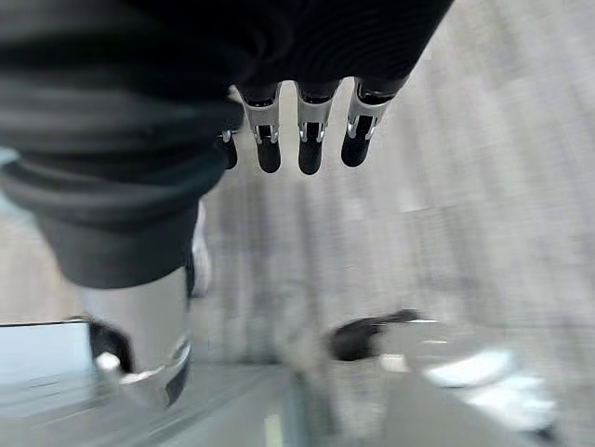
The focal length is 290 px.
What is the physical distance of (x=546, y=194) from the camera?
53.1cm

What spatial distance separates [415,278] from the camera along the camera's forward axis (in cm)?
57.3

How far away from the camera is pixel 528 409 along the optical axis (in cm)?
21.8

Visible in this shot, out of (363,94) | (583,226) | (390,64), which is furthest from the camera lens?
(583,226)

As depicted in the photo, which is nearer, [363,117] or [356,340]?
[363,117]

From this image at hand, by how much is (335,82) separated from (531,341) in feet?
2.023

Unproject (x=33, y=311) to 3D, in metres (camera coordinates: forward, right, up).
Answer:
(0.880, -0.747, -0.223)

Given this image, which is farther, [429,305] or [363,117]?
[429,305]

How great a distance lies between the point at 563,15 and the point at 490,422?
0.819 meters

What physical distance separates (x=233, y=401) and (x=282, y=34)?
403 mm

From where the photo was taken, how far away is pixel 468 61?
2.055 feet

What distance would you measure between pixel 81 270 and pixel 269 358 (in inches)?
24.41

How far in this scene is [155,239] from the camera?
0.213ft

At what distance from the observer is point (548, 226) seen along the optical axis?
521 millimetres

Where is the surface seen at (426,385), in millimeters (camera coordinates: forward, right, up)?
(242, 118, -121)

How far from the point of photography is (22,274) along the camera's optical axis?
3.067 feet

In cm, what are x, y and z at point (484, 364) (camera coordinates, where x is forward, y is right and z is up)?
(25.3, 17.3, -10.9)

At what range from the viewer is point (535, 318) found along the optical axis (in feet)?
1.645

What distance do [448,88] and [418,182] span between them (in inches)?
8.65

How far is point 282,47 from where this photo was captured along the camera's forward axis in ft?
0.212

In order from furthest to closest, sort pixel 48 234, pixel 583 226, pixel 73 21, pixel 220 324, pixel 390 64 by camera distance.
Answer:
pixel 220 324 → pixel 583 226 → pixel 390 64 → pixel 48 234 → pixel 73 21

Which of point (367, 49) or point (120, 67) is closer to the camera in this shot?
point (120, 67)

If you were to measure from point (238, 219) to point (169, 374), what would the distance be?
652 mm
